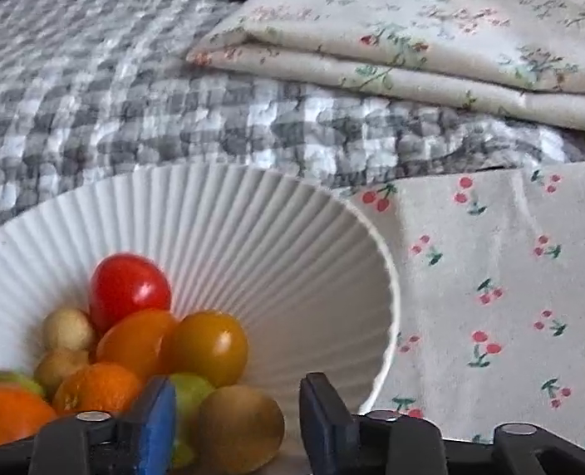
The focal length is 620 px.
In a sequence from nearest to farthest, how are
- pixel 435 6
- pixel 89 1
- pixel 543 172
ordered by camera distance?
pixel 543 172 < pixel 435 6 < pixel 89 1

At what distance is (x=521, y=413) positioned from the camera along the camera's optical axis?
207 millimetres

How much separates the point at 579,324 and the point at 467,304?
49 millimetres

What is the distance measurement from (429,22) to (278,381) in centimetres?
25.4

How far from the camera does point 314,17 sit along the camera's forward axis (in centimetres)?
37.6

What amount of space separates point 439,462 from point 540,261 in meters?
0.200

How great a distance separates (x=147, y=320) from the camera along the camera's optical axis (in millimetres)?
237

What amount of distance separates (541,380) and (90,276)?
207 mm

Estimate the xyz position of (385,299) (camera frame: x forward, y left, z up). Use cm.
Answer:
(20.9, -3.2, -2.1)

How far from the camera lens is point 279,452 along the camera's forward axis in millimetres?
176

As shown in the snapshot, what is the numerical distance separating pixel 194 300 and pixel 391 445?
19.4cm

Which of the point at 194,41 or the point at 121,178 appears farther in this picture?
the point at 194,41

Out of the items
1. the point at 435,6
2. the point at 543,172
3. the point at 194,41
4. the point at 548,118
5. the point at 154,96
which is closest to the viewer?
the point at 543,172

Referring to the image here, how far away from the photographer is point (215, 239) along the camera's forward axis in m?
0.284

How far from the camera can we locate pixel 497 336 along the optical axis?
0.781 feet

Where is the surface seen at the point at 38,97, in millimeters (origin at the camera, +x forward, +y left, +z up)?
(387, 170, 95)

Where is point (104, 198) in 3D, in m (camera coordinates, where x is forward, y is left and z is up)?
(0.307, 0.096, 0.020)

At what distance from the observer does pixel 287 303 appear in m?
0.245

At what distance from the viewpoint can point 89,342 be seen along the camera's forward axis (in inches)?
9.80

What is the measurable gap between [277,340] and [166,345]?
42 mm

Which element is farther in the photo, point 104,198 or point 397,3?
point 397,3

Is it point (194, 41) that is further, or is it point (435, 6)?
point (194, 41)

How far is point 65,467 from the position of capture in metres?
0.076
